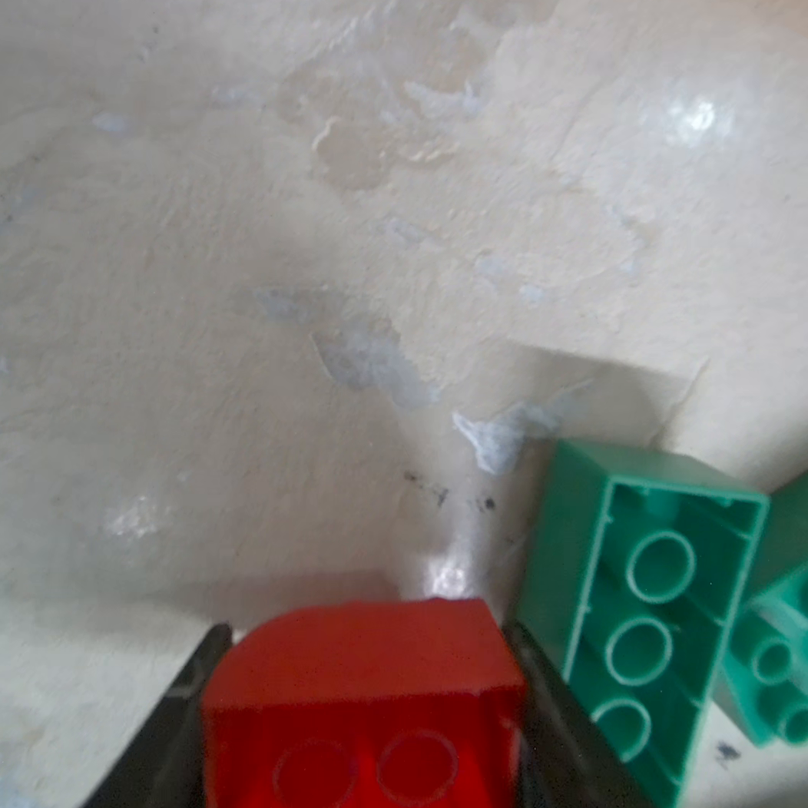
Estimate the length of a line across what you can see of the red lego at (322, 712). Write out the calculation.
True size ≈ 4.5 cm
Edges: (201, 712), (521, 712)
Apparent size = 521 − 201 = 320 px
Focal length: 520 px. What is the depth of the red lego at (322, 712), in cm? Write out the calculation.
Distance = focal length × true size / apparent size = 520 × 4.5 / 320 = 7.3 cm
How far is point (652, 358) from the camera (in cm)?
11.1
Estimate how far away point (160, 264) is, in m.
0.097
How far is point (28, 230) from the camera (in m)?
0.094
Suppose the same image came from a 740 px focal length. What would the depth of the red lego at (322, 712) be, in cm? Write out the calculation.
Distance = focal length × true size / apparent size = 740 × 4.5 / 320 = 10.4 cm
